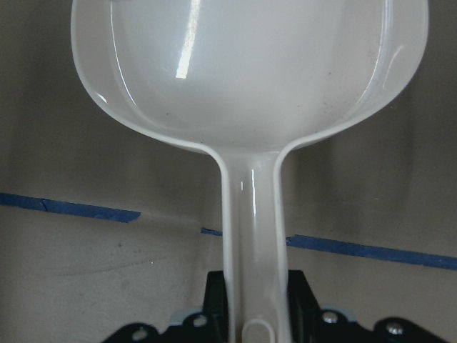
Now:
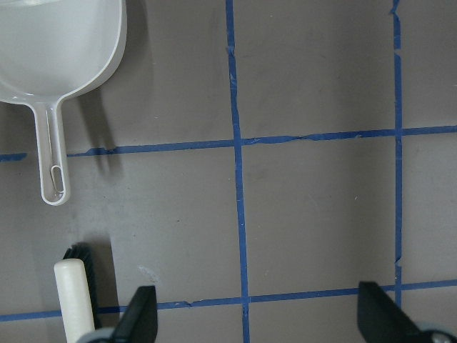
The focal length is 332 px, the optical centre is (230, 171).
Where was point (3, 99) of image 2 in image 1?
[146, 122]
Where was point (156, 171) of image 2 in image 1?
[359, 294]
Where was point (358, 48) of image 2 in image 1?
out of view
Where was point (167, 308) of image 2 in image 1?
out of view
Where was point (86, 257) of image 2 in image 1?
out of view
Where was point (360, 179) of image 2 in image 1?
out of view
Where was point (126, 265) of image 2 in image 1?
out of view
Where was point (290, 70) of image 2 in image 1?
out of view
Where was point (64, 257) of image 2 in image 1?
out of view
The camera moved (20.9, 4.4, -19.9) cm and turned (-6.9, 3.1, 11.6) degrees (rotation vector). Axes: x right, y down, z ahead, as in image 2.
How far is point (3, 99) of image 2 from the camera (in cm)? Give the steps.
In image 1: (146, 122)
Lens distortion: small
Without the rotation = (146, 122) rotated by (6.9, -3.1, -11.6) degrees = (112, 100)
Disparity in x = 112 − 3 = 109 px
Pixels from centre = 112 − 230 = -118 px
Depth = (focal length × move right − pixels from centre × move ahead) ÷ disparity = (332 × 20.9 − (-118) × (-19.9)) ÷ 109 = (6938.8 − 2348.2) ÷ 109 = 4590.6 ÷ 109 = 42.1 cm
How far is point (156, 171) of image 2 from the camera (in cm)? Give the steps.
In image 1: (359, 294)
Lens distortion: small
Without the rotation = (359, 294) rotated by (6.9, -3.1, -11.6) degrees = (352, 224)
Disparity in x = 352 − 156 = 196 px
Pixels from centre = 352 − 230 = 122 px
Depth = (focal length × move right − pixels from centre × move ahead) ÷ disparity = (332 × 20.9 − 122 × (-19.9)) ÷ 196 = (6938.8 − (-2427.8)) ÷ 196 = 9366.6 ÷ 196 = 47.8 cm
